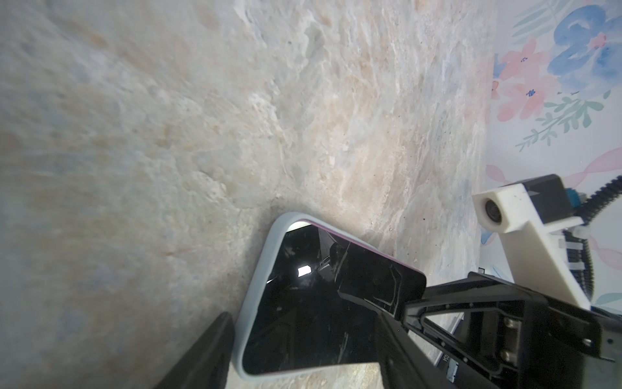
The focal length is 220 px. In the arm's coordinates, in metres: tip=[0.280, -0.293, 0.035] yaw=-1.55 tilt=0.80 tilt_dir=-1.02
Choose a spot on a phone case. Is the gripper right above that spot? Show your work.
Phone case: pixel (261, 286)
Going straight down, the gripper lands at: (283, 309)
Gap right in the picture ≈ -0.010 m
Gap up in the picture ≈ 0.014 m
Picture right, in the arm's axes = (cos(yaw), sin(yaw)) = (cos(-1.55), sin(-1.55)) = (0.021, -1.000)
Picture up, in the arm's axes = (-sin(yaw), cos(yaw)) = (1.000, 0.021)
Move = gap right × picture right + gap up × picture up = -0.010 × (0.021, -1.000) + 0.014 × (1.000, 0.021) = (0.014, 0.010) m
New position = tip + move = (0.280, -0.293) + (0.014, 0.010) = (0.294, -0.283) m
Length of the move = √(0.014² + 0.010²) = 0.017 m
Lined up (within 0.02 m)? 0.017 < 0.02, so yes
